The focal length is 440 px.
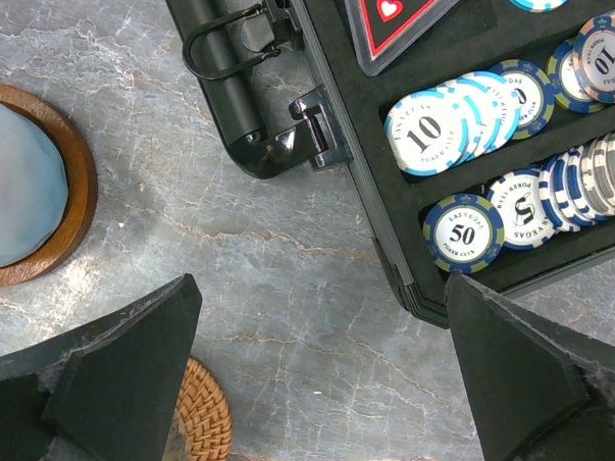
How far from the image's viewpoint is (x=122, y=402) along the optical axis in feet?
0.31

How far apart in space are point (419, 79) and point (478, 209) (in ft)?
0.22

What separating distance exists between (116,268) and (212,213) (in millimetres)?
62

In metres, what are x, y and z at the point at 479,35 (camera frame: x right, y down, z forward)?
(0.079, -0.089, 0.198)

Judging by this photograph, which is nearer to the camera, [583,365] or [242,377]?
[583,365]

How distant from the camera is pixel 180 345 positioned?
132 millimetres

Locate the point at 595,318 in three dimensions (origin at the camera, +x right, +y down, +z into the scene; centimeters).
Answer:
(17.2, 5.3, 25.3)

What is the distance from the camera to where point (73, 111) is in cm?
25.1

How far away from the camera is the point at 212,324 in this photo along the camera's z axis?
0.25 meters

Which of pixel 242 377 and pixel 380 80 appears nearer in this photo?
pixel 380 80

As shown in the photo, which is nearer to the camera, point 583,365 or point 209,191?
point 583,365

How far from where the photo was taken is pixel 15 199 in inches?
7.49

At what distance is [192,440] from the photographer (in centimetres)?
24.5

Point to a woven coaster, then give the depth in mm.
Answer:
(202,422), 245 mm

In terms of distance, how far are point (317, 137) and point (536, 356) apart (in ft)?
0.48

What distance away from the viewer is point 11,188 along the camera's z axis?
186 millimetres

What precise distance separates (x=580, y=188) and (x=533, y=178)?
2.1cm

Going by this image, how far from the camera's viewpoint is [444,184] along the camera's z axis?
0.656 ft
